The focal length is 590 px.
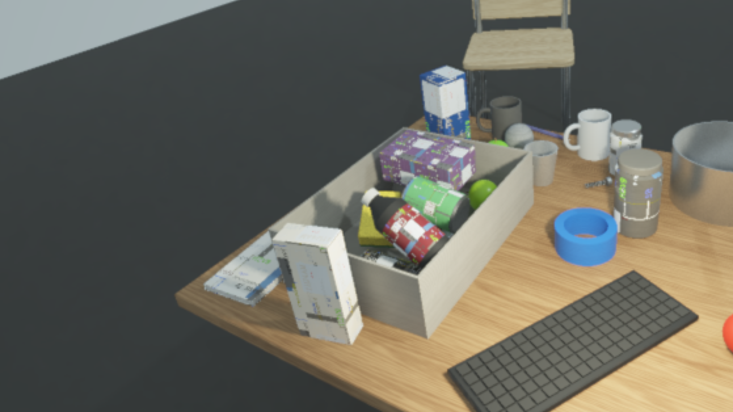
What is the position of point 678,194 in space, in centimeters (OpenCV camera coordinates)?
(58.5, -1.9, 104.2)

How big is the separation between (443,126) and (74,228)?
1.917 meters

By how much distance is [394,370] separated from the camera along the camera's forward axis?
0.874 m

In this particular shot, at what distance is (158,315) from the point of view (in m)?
2.057

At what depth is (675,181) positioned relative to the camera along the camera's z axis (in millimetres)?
1041

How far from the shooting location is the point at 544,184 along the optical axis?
1.197 meters

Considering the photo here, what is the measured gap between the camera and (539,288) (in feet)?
3.132

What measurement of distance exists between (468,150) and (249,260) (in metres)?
0.456

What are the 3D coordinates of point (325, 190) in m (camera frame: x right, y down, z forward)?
(-0.071, -0.029, 1.108)

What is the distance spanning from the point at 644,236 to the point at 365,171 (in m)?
0.542

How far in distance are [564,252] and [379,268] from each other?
0.335 metres

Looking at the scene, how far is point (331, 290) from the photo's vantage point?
879mm

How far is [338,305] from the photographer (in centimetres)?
89.0

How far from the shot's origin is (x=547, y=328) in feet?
2.812

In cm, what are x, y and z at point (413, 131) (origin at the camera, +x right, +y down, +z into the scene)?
(9.9, -15.3, 120.6)

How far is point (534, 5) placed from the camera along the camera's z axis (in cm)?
244.8

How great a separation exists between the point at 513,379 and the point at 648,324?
223 mm
